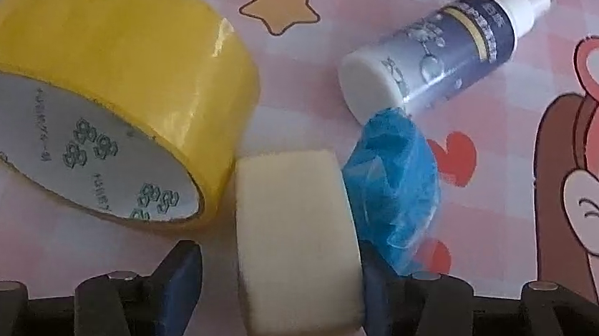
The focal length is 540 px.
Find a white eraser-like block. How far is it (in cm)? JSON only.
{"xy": [302, 290], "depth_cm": 11.7}
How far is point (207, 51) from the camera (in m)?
0.137
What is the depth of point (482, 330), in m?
0.086
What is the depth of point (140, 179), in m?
0.181
